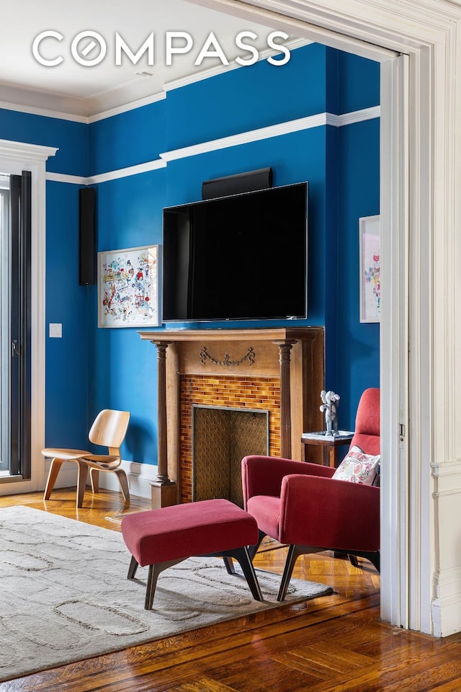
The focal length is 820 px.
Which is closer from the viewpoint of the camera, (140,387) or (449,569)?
(449,569)

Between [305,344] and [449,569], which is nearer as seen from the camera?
[449,569]

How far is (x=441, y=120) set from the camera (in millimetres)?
3273

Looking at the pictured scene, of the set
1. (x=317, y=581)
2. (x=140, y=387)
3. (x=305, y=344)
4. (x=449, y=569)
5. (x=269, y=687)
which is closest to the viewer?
(x=269, y=687)

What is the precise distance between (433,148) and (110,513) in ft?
11.7

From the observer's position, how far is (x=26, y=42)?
553 cm

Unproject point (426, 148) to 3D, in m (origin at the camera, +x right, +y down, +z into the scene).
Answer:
(0.77, -0.78, 3.25)

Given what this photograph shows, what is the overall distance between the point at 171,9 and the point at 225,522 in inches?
122

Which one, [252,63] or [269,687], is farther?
[252,63]

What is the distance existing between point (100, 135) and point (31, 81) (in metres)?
0.79

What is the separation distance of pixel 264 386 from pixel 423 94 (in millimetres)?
2481

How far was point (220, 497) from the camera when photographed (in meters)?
5.92

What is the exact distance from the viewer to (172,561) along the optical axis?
3.57 m

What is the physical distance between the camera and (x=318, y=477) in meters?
3.74

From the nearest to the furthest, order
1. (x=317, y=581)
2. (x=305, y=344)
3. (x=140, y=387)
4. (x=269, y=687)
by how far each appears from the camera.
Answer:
(x=269, y=687)
(x=317, y=581)
(x=305, y=344)
(x=140, y=387)

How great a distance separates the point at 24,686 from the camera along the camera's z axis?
2818 millimetres

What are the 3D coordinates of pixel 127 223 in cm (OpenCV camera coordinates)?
(-83, -100, 669)

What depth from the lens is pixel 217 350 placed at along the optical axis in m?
5.59

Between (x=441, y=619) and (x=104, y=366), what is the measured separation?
14.0 ft

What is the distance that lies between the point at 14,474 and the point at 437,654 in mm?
4390

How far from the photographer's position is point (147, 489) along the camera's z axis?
6395 millimetres

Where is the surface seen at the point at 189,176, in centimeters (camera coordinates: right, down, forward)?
(-30, -122, 594)

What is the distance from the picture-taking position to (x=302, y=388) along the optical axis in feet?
16.4
